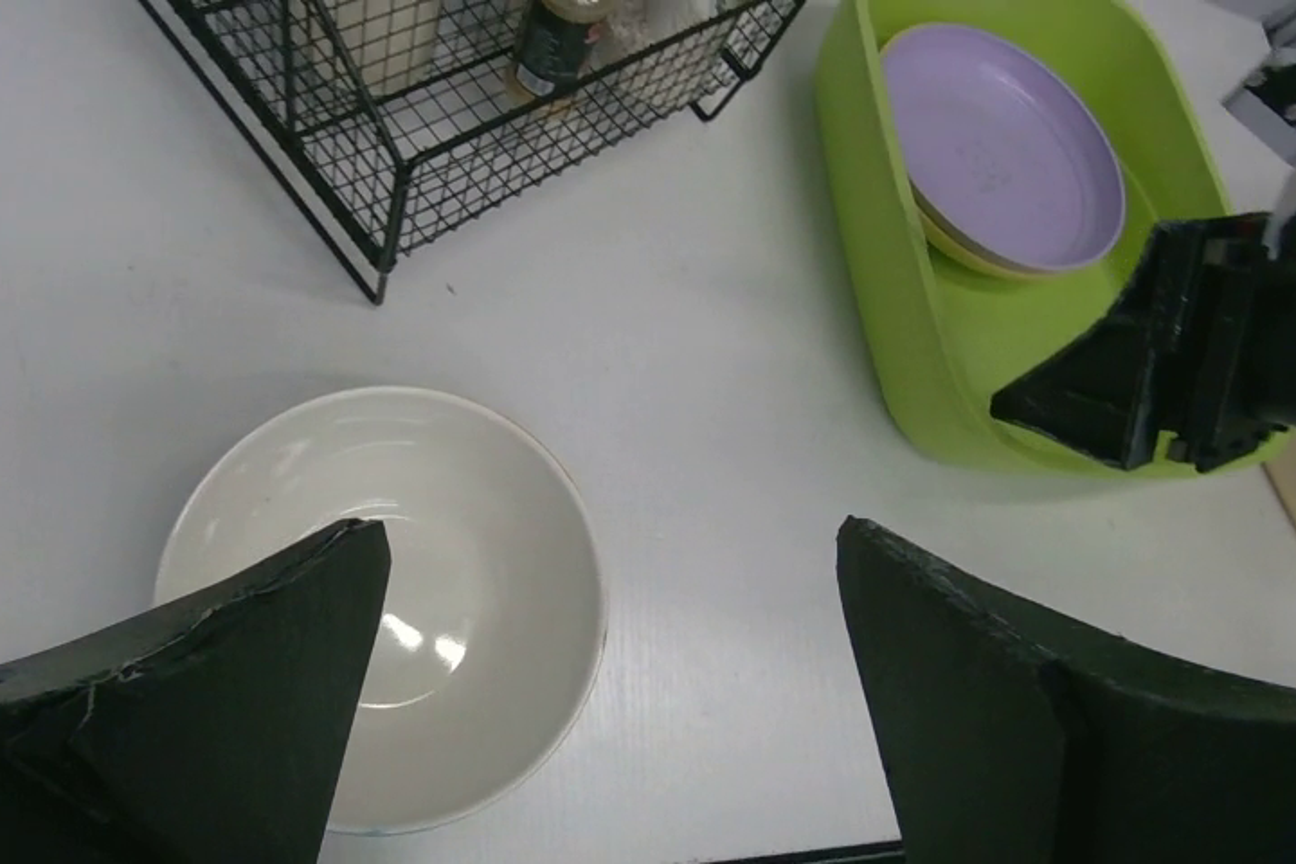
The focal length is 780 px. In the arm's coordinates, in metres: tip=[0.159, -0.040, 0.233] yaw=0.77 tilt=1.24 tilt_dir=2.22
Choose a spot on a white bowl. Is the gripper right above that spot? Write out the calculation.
White bowl: pixel (440, 614)
Spot straight below the gripper: (444, 636)
Offset right in the image ~ -0.003 m
Offset up in the image ~ 0.008 m
Image right, in the arm's axes = (cos(yaw), sin(yaw)) = (cos(0.77), sin(0.77)) = (0.718, 0.696)
Image up, in the arm's axes = (-sin(yaw), cos(yaw)) = (-0.696, 0.718)
Move = offset right * image right + offset up * image up = -0.003 * (0.718, 0.696) + 0.008 * (-0.696, 0.718) = (-0.008, 0.004) m
New position = tip + move = (0.159, -0.040) + (-0.008, 0.004) = (0.151, -0.036) m
Length of the move = sqrt((-0.008)**2 + 0.004**2) = 0.009 m
Lined up (within 0.02 m)? 0.009 < 0.02, so yes
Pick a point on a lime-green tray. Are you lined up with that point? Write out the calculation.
Lime-green tray: pixel (908, 306)
Spot straight below the gripper: (444, 636)
Offset right in the image ~ 0.222 m
Offset up in the image ~ 0.172 m
Image right, in the arm's axes = (cos(yaw), sin(yaw)) = (cos(0.77), sin(0.77)) = (0.718, 0.696)
Image up, in the arm's axes = (-sin(yaw), cos(yaw)) = (-0.696, 0.718)
Move = offset right * image right + offset up * image up = 0.222 * (0.718, 0.696) + 0.172 * (-0.696, 0.718) = (0.040, 0.278) m
New position = tip + move = (0.159, -0.040) + (0.040, 0.278) = (0.199, 0.238) m
Length of the move = sqrt(0.040**2 + 0.278**2) = 0.281 m
Lined up (within 0.02 m)? 0.281 >= 0.02, so no
